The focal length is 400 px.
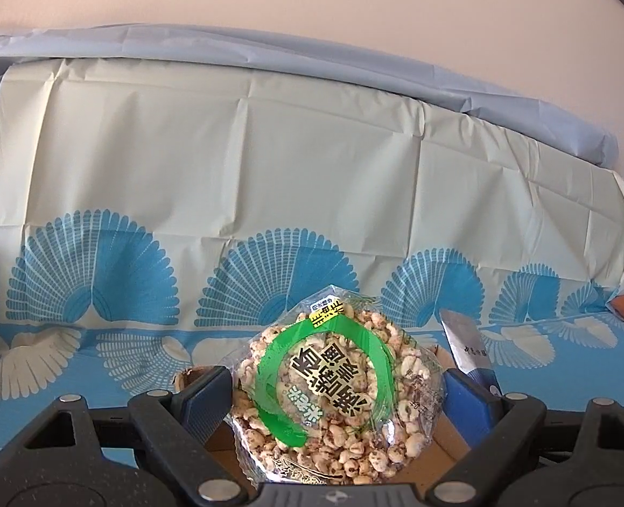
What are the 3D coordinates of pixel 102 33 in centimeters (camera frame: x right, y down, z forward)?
(-33.6, -35.2, 50.2)

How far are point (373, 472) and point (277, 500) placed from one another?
0.081m

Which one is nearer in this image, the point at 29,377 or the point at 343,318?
the point at 343,318

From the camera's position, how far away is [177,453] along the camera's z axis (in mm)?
70

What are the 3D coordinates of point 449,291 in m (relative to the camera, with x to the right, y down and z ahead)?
(0.270, 0.075, 0.756)

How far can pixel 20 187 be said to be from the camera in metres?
0.454

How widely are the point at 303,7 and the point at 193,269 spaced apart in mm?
567

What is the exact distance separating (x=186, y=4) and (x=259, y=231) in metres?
0.475

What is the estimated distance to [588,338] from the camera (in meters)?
0.791

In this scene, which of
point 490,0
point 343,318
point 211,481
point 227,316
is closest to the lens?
point 211,481

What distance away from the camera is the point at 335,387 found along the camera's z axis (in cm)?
13.3

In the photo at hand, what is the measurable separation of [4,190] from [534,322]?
1.087 meters

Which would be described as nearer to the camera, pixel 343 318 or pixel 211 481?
pixel 211 481

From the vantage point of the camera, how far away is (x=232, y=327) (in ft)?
1.953

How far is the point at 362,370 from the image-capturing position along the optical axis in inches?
5.34

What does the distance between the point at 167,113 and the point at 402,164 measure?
1.335 ft

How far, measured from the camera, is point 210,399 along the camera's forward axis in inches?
4.62

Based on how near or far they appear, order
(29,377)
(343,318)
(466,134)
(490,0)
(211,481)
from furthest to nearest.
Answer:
(490,0)
(466,134)
(29,377)
(343,318)
(211,481)

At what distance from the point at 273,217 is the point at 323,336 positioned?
482 mm

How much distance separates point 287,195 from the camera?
618 mm

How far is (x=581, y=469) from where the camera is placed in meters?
0.054

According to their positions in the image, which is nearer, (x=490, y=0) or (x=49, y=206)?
(x=49, y=206)

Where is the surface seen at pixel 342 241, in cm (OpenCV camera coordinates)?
(4.9, -2.0, 65.9)
